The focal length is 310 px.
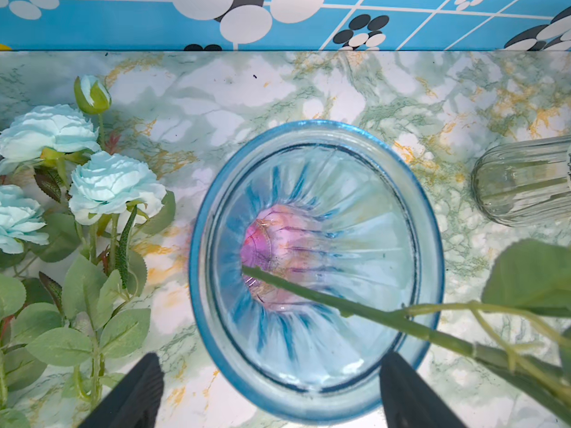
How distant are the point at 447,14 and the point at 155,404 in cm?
46.5

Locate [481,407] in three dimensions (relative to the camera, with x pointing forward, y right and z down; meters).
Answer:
(0.409, 0.239, 0.222)

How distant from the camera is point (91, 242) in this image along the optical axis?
25.2 centimetres

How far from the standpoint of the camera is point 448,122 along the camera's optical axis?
0.443m

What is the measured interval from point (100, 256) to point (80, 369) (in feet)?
0.272

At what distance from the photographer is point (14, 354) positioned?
248mm

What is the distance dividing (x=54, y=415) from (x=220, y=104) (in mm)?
309

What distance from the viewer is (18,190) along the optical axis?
0.224 meters

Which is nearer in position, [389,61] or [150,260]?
[150,260]

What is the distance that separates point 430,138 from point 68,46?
43.8 centimetres

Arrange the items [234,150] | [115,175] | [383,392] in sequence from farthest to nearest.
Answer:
[234,150] > [115,175] > [383,392]

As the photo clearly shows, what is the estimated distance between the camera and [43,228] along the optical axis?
258 mm

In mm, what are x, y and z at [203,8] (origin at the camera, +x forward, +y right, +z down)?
(278, -79, -184)

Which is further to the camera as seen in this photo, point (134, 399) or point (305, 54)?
point (305, 54)

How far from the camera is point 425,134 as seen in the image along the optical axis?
0.426 metres

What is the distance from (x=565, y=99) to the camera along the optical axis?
540 mm

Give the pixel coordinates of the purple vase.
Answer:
(199,265)

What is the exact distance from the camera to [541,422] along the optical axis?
0.439 meters
